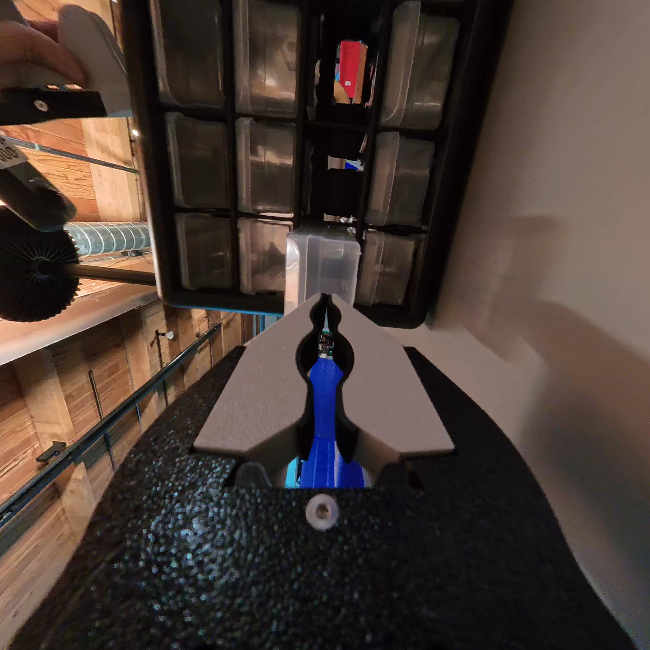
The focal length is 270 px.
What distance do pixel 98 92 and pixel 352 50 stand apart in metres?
1.78

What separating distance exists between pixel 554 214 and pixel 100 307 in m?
2.66

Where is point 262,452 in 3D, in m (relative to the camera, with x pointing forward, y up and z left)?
(0.065, -0.030, 0.015)

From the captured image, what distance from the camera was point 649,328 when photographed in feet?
0.22

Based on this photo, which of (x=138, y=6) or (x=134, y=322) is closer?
(x=138, y=6)

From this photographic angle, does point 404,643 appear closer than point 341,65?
Yes

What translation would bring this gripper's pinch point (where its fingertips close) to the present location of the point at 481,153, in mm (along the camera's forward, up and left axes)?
(8, 86, -92)

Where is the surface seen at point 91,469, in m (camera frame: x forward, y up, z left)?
(3.241, -1.716, 2.778)

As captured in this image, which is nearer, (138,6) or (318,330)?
(318,330)

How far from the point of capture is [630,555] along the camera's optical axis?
0.222ft

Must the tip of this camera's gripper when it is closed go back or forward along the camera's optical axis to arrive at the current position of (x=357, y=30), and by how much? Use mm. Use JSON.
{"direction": "forward", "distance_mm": 20}

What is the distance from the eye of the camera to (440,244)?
0.19m

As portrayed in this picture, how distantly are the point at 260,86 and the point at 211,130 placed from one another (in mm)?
42

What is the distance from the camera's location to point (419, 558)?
0.04 metres

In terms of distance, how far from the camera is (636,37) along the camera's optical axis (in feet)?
0.26

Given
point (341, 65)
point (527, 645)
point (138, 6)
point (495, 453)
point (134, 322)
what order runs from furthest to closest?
point (134, 322) → point (341, 65) → point (138, 6) → point (495, 453) → point (527, 645)

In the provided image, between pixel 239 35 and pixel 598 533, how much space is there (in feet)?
0.88

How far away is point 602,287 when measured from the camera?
0.08 meters

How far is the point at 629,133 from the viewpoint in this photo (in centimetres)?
7.8

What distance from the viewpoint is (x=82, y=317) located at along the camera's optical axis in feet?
6.17

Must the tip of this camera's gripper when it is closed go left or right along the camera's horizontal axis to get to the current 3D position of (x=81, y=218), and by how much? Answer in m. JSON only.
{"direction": "left", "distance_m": 2.508}

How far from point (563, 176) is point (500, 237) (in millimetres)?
37

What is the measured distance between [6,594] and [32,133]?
3972 mm

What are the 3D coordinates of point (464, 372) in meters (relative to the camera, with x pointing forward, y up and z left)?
(0.156, -0.027, -0.080)

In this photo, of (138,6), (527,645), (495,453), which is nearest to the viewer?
(527,645)

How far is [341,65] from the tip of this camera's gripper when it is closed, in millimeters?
1942

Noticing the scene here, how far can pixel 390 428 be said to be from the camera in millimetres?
69
